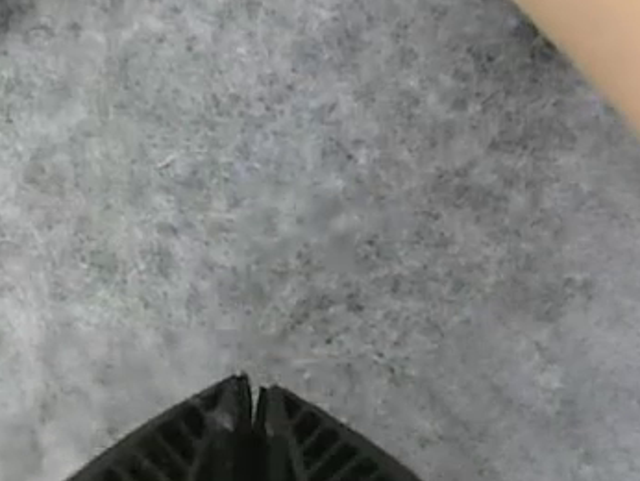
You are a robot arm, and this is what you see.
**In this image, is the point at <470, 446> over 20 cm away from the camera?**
No.

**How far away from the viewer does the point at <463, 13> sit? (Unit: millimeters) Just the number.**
150

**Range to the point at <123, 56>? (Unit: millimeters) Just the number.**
152

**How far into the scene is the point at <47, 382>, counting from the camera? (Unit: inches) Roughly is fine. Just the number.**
6

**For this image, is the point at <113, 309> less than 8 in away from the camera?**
Yes.

